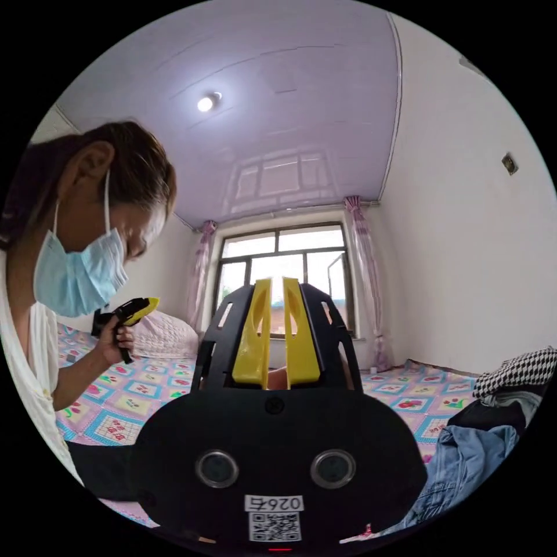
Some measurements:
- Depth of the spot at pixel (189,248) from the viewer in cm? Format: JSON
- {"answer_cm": 328}
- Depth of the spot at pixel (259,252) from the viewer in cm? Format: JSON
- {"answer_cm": 312}
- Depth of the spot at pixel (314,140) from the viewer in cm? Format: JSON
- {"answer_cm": 156}
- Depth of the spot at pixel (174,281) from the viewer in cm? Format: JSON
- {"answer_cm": 287}
